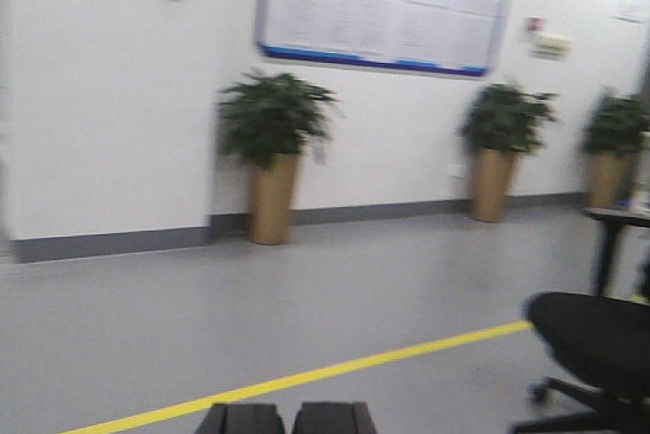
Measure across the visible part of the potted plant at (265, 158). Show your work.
True span ≈ 91.6 cm
Edge pixels: (250, 237), (282, 73)
Apparent span = √((282 − 250)² + (237 − 73)²) = 167 px
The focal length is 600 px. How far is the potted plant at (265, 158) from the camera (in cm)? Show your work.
Distance from the camera = focal length × true span / apparent span = 600 × 91.6 / 167 = 329.1 cm
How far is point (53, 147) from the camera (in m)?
2.755
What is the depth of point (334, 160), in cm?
367.6
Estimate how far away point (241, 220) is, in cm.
355.3
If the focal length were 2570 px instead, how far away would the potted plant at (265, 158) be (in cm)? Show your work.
Distance from the camera = focal length × true span / apparent span = 2570 × 91.6 / 167 = 1409.7 cm
